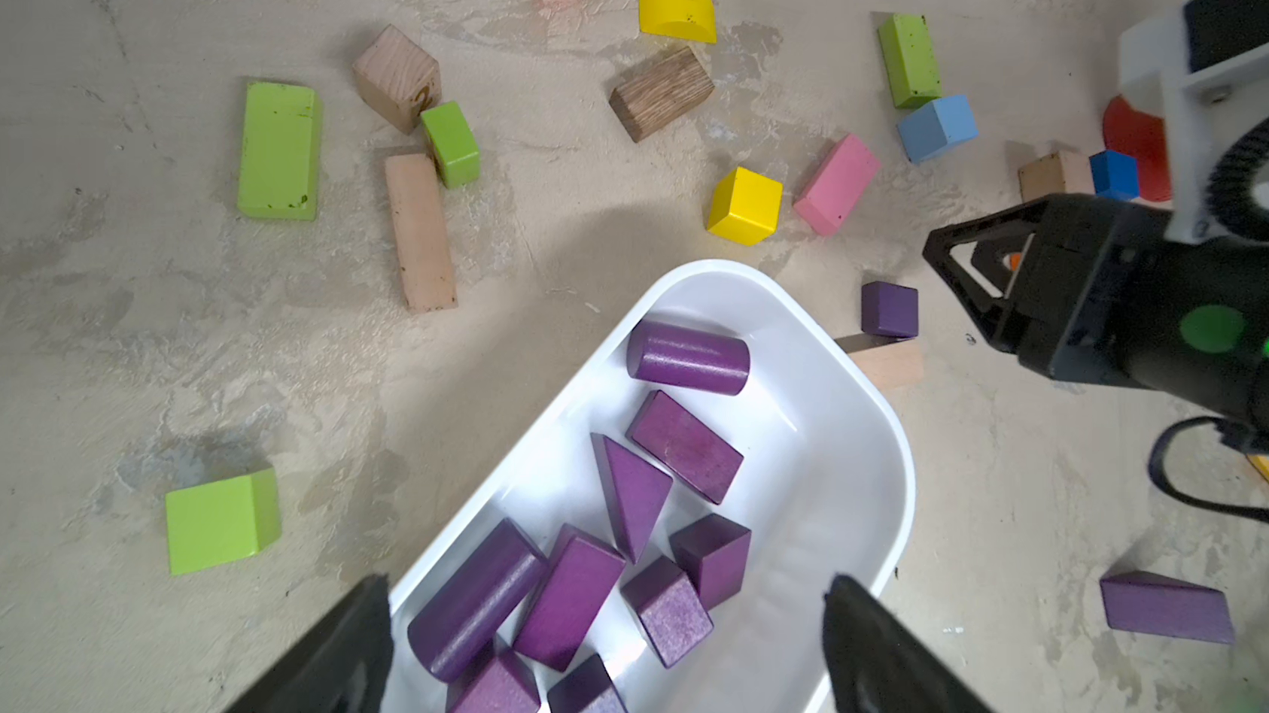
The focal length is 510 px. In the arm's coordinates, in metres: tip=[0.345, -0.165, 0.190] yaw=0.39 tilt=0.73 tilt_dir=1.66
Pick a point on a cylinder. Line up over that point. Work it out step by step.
Cylinder: at (682, 357)
Spot straight below the gripper: (527, 495)
Gap right in the image ≈ 0.072 m
Gap up in the image ≈ 0.062 m
Image right, in the arm's axes = (cos(yaw), sin(yaw)) = (cos(0.39), sin(0.39)) = (0.925, 0.380)
Image up, in the arm's axes = (-sin(yaw), cos(yaw)) = (-0.380, 0.925)
Move = gap right · image right + gap up · image up = 0.072 · (0.925, 0.380) + 0.062 · (-0.380, 0.925) = (0.043, 0.085) m
Target = tip + move = (0.345, -0.165) + (0.043, 0.085) = (0.388, -0.080) m
Distance to move = √(0.043² + 0.085²) = 0.095 m
Lined up before moving (within 0.02 m)? 0.095 ≥ 0.02, so no
